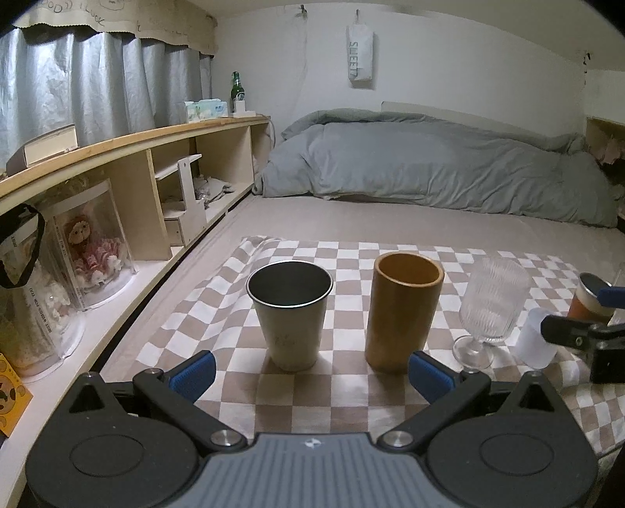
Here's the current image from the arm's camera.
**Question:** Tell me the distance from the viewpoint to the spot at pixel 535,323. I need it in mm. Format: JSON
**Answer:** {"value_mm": 310}

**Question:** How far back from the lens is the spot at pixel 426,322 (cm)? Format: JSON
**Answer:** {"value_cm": 27.5}

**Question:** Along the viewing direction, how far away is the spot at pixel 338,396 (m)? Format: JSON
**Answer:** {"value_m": 0.294}

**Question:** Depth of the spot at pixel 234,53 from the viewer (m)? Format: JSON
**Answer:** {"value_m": 1.125}

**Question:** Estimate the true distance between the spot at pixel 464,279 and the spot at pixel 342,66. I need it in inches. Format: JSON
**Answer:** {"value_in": 49.8}

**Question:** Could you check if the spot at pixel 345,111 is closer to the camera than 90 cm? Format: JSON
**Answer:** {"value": false}

